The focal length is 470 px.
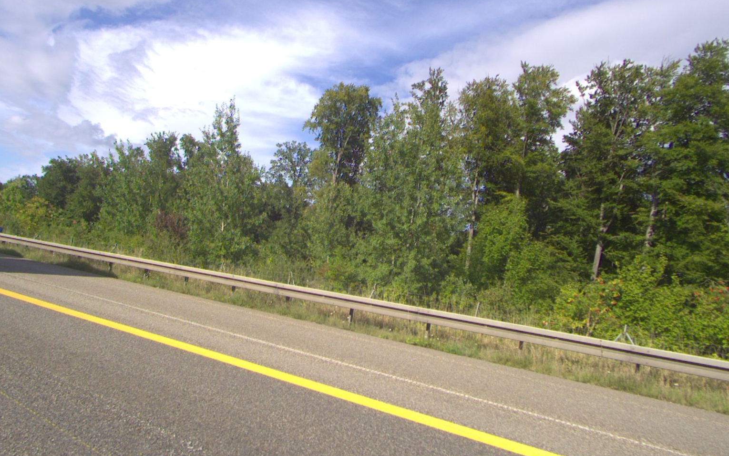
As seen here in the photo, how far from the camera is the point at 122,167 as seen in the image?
35.3m

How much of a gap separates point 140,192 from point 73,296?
27.7 m

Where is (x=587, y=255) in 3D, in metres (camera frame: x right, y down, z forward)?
(25.15, 3.14, 55.24)

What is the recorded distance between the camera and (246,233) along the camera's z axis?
31491 millimetres

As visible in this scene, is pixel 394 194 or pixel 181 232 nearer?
pixel 394 194

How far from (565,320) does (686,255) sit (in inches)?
1175

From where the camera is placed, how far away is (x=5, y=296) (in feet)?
27.6

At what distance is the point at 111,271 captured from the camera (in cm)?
1523

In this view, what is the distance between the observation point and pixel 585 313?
61.6ft

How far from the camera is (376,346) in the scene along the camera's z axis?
8.86 metres

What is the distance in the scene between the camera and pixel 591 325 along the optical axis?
60.3ft

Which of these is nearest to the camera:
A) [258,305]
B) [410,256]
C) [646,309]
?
[258,305]

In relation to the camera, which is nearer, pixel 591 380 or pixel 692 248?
pixel 591 380

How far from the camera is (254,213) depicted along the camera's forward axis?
29.9m

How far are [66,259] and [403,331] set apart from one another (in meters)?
13.9

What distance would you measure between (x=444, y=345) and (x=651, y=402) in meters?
3.70

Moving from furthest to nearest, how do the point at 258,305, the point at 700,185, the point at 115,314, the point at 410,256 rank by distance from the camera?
the point at 700,185
the point at 410,256
the point at 258,305
the point at 115,314

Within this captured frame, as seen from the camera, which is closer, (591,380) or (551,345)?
(591,380)

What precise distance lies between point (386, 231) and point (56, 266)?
49.4 ft

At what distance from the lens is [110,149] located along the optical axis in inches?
1387

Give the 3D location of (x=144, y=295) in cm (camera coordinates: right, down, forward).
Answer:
(-564, 164, 1158)

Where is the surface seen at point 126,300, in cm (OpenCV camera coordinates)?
(-541, 157, 1023)

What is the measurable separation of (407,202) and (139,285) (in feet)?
38.3
